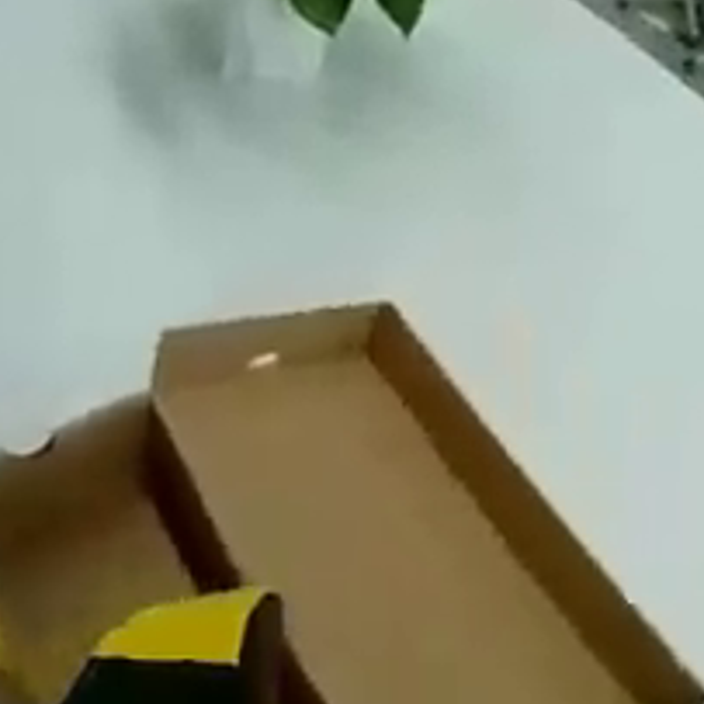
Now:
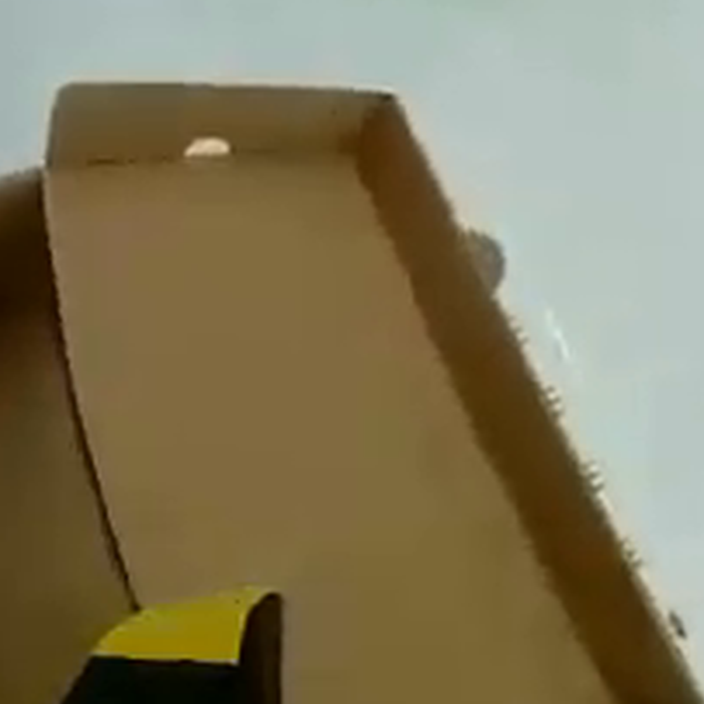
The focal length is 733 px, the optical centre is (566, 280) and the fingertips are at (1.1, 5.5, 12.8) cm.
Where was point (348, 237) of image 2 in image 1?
[379, 412]
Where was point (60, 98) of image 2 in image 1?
[162, 342]
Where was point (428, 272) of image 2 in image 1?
[443, 429]
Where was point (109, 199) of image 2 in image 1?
[207, 409]
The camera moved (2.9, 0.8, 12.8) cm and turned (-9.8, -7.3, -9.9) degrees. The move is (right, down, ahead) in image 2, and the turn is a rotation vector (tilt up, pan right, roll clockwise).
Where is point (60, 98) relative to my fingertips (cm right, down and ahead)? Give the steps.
In image 1: (162, 342)
Lens distortion: too large to triangulate
Estimated depth: about 21.0 cm
Right of the camera: about -18.1 cm
Down from the camera: about -6.5 cm
Offset = (right, down, depth) - fingertips = (-18.1, -6.5, 21.0) - (1.1, 5.5, 12.8) = (-19.2, -12.0, 8.2) cm
Is that point where the fingertips would close? no
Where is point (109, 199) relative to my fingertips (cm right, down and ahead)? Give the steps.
In image 1: (207, 409)
Lens distortion: too large to triangulate
Estimated depth: about 23.7 cm
Right of the camera: about -17.3 cm
Down from the camera: about -3.1 cm
Offset = (right, down, depth) - fingertips = (-17.3, -3.1, 23.7) - (1.1, 5.5, 12.8) = (-18.4, -8.6, 10.9) cm
Is that point where the fingertips would close? no
